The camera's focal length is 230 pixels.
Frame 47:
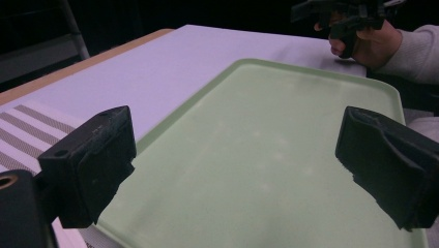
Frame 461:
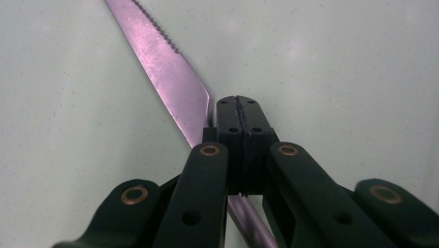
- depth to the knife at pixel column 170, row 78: 105 millimeters.
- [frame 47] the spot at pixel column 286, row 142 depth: 267 millimeters.
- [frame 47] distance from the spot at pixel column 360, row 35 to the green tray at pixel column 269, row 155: 301 millimeters.
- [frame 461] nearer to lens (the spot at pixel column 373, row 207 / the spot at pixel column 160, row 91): The spot at pixel column 373, row 207.
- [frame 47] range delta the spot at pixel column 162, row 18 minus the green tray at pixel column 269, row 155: 870 millimeters.
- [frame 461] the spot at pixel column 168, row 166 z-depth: 114 millimeters.
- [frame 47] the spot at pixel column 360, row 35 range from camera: 387 millimeters.
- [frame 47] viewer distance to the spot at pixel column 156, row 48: 559 millimeters.
